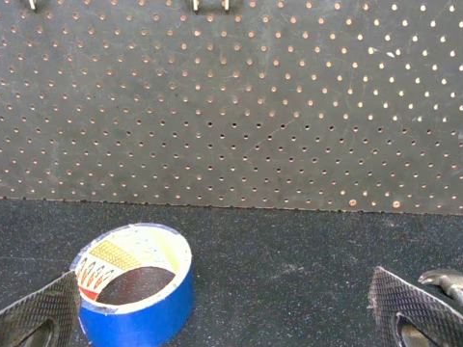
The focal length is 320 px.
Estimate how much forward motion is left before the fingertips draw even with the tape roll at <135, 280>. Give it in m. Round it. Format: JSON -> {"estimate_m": 0.13}
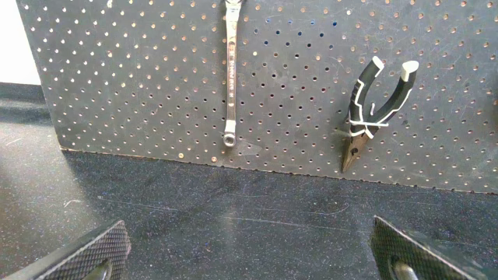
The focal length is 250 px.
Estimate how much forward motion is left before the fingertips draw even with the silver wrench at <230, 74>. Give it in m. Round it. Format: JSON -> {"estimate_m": 0.25}
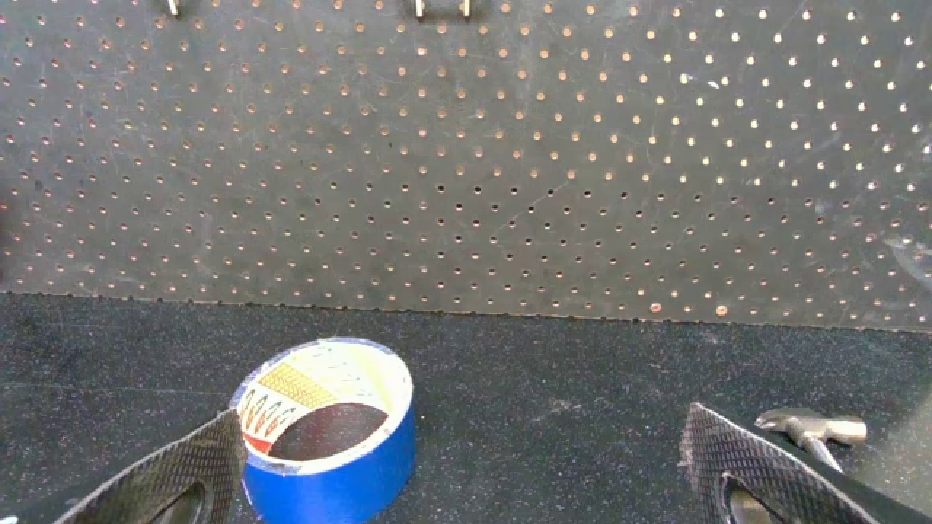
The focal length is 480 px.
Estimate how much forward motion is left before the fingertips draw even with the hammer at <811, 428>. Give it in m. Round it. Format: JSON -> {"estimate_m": 0.12}
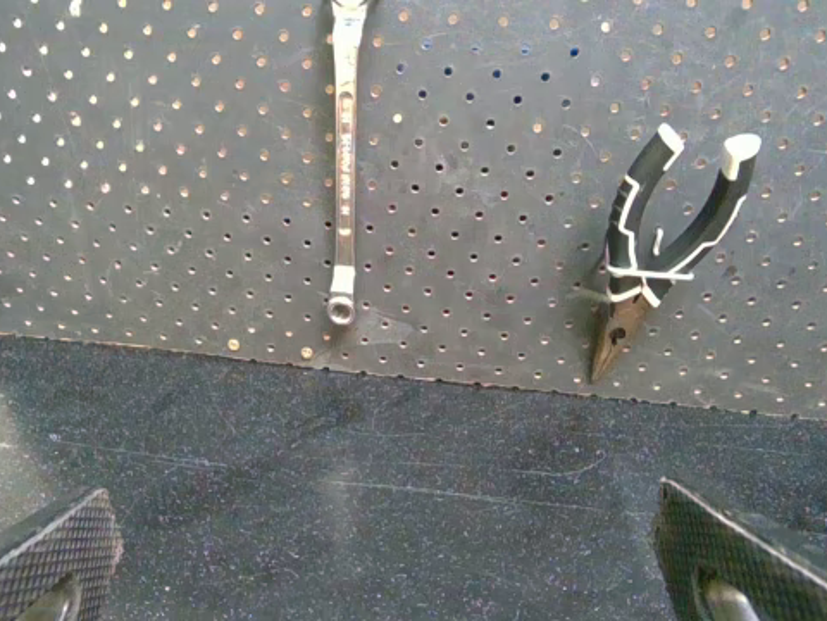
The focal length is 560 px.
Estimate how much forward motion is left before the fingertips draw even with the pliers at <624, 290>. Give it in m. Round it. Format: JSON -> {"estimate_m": 0.22}
